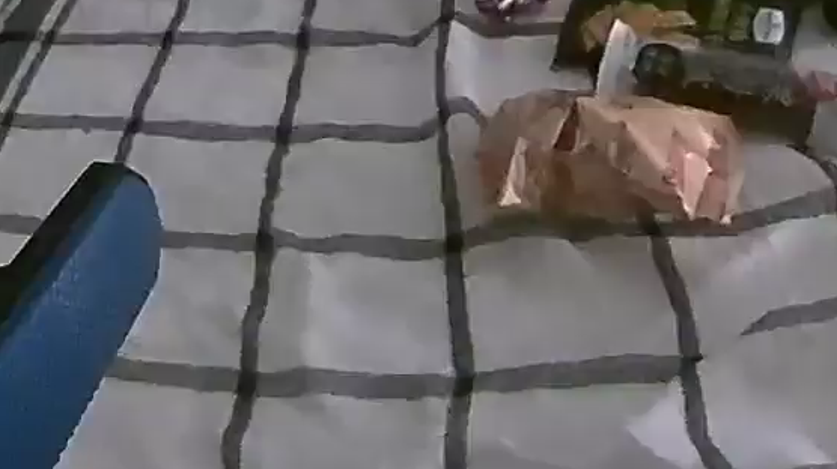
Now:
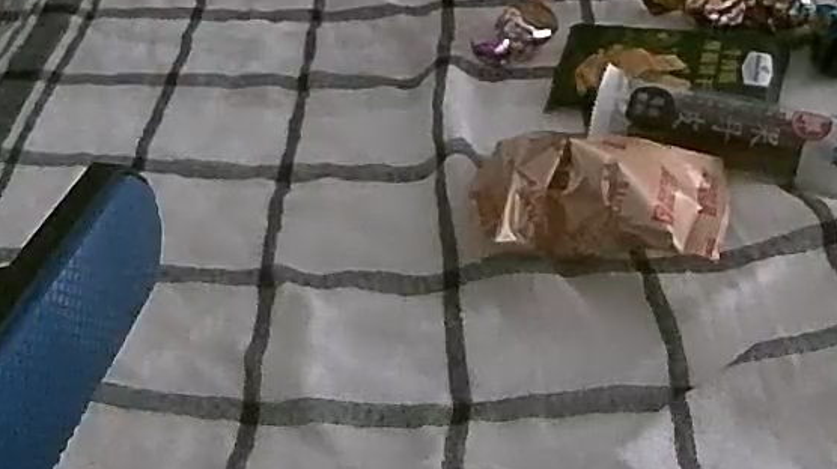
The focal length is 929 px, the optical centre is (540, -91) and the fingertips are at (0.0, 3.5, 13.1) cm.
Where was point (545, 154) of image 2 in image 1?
[551, 114]
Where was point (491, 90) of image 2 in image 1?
[495, 47]
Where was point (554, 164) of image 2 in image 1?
[560, 125]
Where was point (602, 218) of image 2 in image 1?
[610, 181]
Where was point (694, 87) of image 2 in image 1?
[704, 45]
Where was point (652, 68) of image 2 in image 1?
[661, 25]
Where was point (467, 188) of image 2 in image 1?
[470, 149]
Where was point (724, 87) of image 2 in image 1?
[735, 45]
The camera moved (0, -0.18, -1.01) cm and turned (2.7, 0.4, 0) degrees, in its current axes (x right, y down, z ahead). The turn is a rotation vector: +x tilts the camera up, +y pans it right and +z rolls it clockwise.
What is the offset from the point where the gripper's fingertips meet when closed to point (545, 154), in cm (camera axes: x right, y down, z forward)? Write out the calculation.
In image 1: (551, 114)
Lens distortion: small
Without the rotation = (551, 114) rotated by (-2.7, -0.4, 0) degrees = (545, 160)
Shift in y = 160 - 154 = 6 px, too small to triangulate
Depth by eye: about 26.6 cm
Right of the camera: about 0.1 cm
Down from the camera: about 7.2 cm
Offset = (right, down, depth) - fingertips = (0.1, 7.2, 26.6) - (0.0, 3.5, 13.1) = (0.1, 3.7, 13.5) cm
Between the fingers? no
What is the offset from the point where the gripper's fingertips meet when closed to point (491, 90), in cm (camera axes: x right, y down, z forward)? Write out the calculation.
In image 1: (495, 47)
Lens distortion: small
Without the rotation = (495, 47) rotated by (-2.7, -0.4, 0) degrees = (488, 92)
Shift in x = 488 - 491 = -3 px, too small to triangulate
Depth by eye: about 35.3 cm
Right of the camera = (x - centre x) * depth / focal length = (491 - 540) * 35.3 / 929 = -1.9 cm
Down from the camera = (y - centre y) * depth / focal length = (90 - (-91)) * 35.3 / 929 = 6.9 cm
Offset = (right, down, depth) - fingertips = (-1.9, 6.9, 35.3) - (0.0, 3.5, 13.1) = (-1.9, 3.4, 22.2) cm
Between the fingers? no
